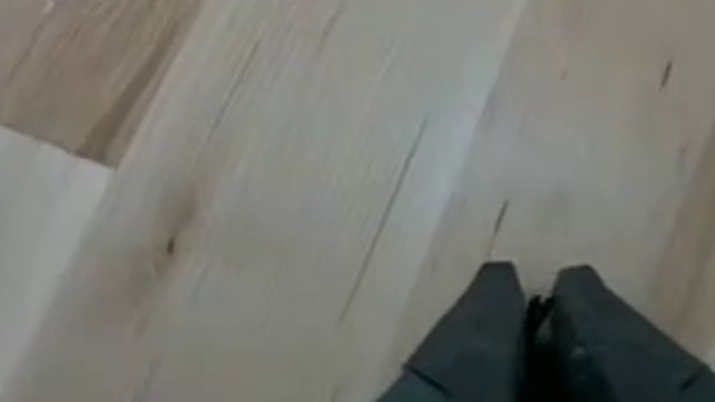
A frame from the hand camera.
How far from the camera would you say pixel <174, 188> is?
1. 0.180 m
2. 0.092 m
2. 0.092 m
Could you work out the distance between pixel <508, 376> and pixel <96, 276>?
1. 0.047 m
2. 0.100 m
1. 0.047 m
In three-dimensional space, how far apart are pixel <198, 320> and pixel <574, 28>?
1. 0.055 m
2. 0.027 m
1. 0.055 m
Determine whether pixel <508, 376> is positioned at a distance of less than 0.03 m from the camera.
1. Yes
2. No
2. No
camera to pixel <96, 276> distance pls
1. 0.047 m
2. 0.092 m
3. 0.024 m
2. 0.092 m
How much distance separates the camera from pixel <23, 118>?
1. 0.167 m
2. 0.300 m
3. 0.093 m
3. 0.093 m
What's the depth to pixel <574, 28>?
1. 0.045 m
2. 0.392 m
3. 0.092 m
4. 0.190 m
3. 0.092 m
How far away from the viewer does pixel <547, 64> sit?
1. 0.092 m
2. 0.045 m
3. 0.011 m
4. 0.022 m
1. 0.092 m
